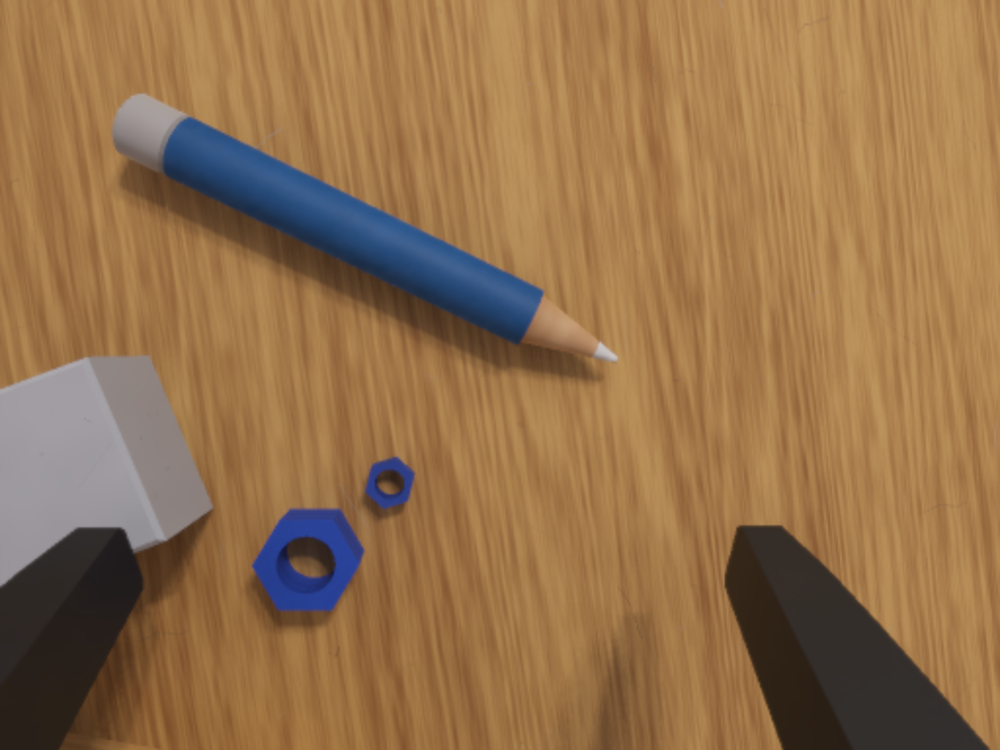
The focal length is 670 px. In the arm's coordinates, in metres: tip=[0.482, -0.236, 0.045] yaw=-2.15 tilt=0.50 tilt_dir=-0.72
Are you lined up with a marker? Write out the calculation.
Marker: at (344, 227)
Where the gripper would land: (435, 506)
Offset right in the image ≈ -0.018 m
Offset up in the image ≈ 0.061 m
Image right, in the arm's axes = (cos(yaw), sin(yaw)) = (cos(-2.15), sin(-2.15)) = (-0.547, -0.837)
Image up, in the arm's axes = (-sin(yaw), cos(yaw)) = (0.837, -0.547)
Move = offset right × image right + offset up × image up = -0.018 × (-0.547, -0.837) + 0.061 × (0.837, -0.547) = (0.061, -0.018) m
Goal = tip + move = (0.482, -0.236) + (0.061, -0.018) = (0.543, -0.254) m
Length of the move = √(0.061² + (-0.018)²) = 0.064 m
Lined up (within 0.02 m)? 0.064 ≥ 0.02, so no
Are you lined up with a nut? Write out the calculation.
Nut: at (379, 493)
Where the gripper would land: (435, 506)
Offset right in the image ≈ -0.012 m
Offset up in the image ≈ 0.004 m
Image right, in the arm's axes = (cos(yaw), sin(yaw)) = (cos(-2.15), sin(-2.15)) = (-0.547, -0.837)
Image up, in the arm's axes = (-sin(yaw), cos(yaw)) = (0.837, -0.547)
Move = offset right × image right + offset up × image up = -0.012 × (-0.547, -0.837) + 0.004 × (0.837, -0.547) = (0.010, 0.008) m
Goal = tip + move = (0.482, -0.236) + (0.010, 0.008) = (0.492, -0.228) m
Length of the move = √(0.010² + 0.008²) = 0.013 m
Lined up (within 0.02 m)? 0.013 < 0.02, so yes
